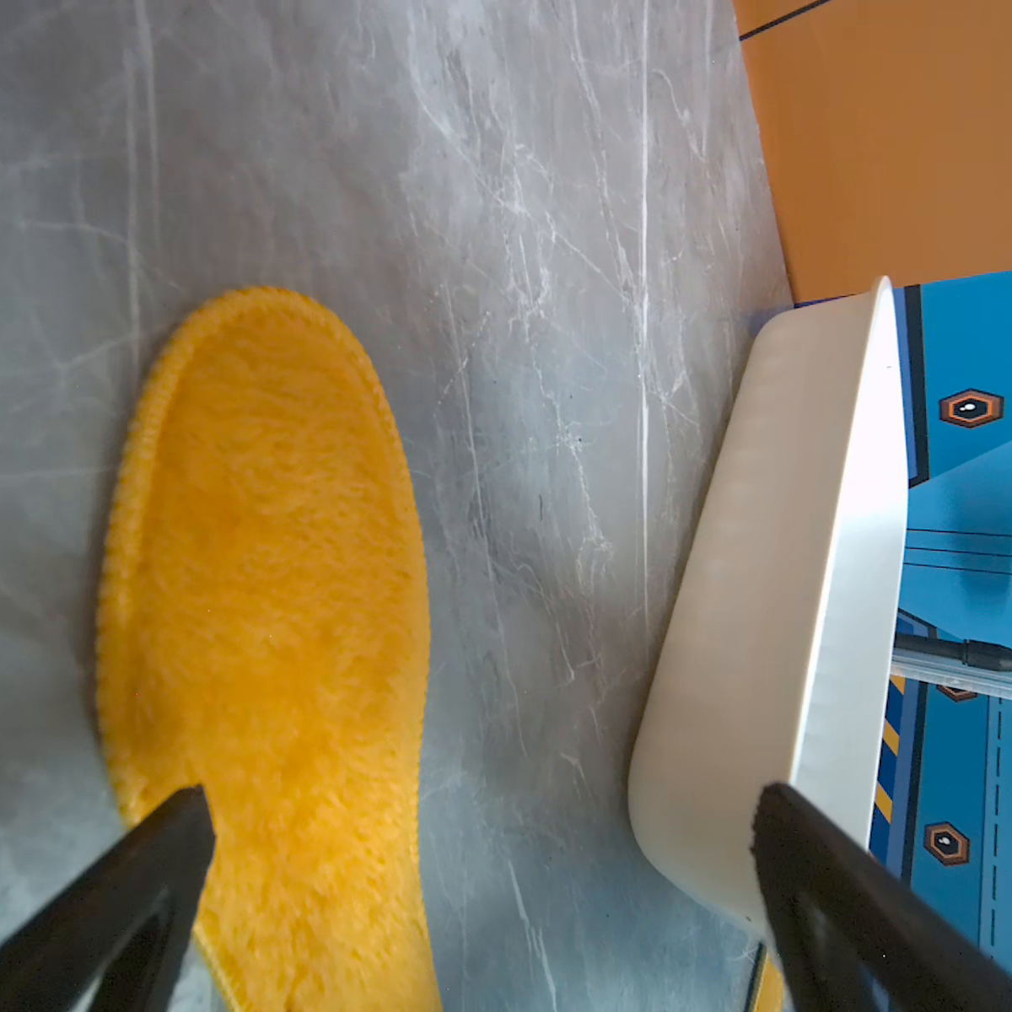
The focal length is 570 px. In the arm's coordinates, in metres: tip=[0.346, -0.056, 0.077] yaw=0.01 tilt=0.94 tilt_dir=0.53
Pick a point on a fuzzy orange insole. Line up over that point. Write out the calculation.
Fuzzy orange insole: at (266, 637)
Going straight down, the gripper lands at: (301, 721)
Offset right in the picture: about -0.008 m
Offset up in the picture: about 0.020 m
Picture right, in the arm's axes = (cos(yaw), sin(yaw)) = (cos(0.01), sin(0.01)) = (1.000, 0.010)
Picture up, in the arm's axes = (-sin(yaw), cos(yaw)) = (-0.010, 1.000)
Move = offset right * picture right + offset up * picture up = -0.008 * (1.000, 0.010) + 0.020 * (-0.010, 1.000) = (-0.008, 0.020) m
Goal = tip + move = (0.346, -0.056) + (-0.008, 0.020) = (0.338, -0.036) m
Distance to move = sqrt((-0.008)^2 + 0.020^2) = 0.022 m
Lined up to begin with (within 0.02 m)? 0.022 >= 0.02, so no
